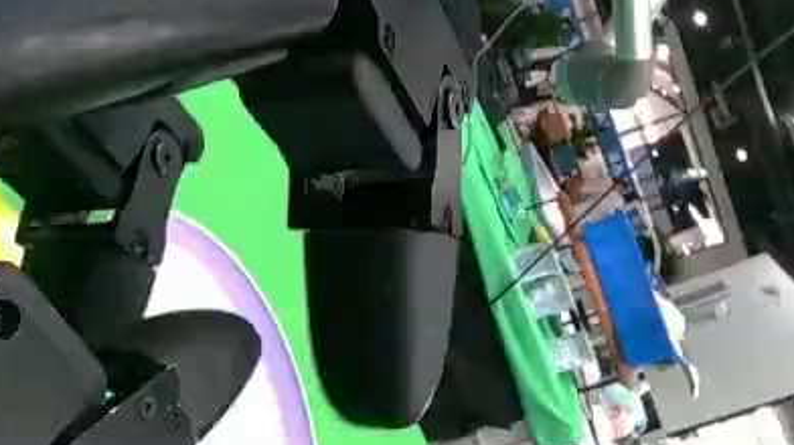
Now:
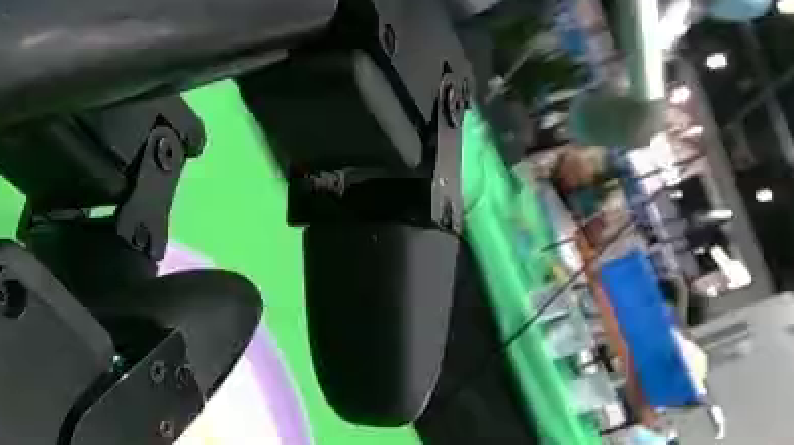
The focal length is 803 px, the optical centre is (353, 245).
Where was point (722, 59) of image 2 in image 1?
[705, 18]
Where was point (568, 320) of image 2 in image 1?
[550, 281]
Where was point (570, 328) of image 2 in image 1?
[552, 289]
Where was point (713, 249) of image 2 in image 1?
[688, 207]
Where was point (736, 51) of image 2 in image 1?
[720, 10]
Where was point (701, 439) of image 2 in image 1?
[676, 397]
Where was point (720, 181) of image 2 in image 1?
[697, 139]
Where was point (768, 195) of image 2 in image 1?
[745, 154]
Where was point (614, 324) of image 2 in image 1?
[596, 285]
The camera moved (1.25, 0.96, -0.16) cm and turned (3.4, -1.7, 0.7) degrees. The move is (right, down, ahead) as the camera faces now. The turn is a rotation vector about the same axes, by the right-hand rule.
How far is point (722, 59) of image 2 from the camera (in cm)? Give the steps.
In image 1: (705, 18)
Lens distortion: small
Corrected for the turn = (705, 18) rotated by (-3.4, 1.7, -0.7) degrees = (726, 62)
Parallax in x = 726 − 722 = 4 px, too small to triangulate
Estimated depth ≈ 547.2 cm
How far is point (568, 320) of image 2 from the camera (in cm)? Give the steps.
In image 1: (550, 281)
Lens distortion: small
Corrected for the turn = (550, 281) rotated by (-3.4, 1.7, -0.7) degrees = (577, 327)
Parallax in x = 577 − 568 = 9 px, too small to triangulate
Estimated depth ≈ 113.8 cm
